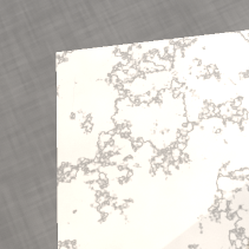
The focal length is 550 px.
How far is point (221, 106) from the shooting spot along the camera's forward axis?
414 millimetres

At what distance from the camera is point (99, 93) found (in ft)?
1.43

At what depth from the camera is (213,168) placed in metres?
0.40

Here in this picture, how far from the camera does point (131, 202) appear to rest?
395 mm

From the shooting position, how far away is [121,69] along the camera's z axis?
0.44m

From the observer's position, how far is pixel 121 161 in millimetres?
409

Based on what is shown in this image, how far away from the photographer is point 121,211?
15.47 inches

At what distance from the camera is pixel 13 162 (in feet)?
1.39
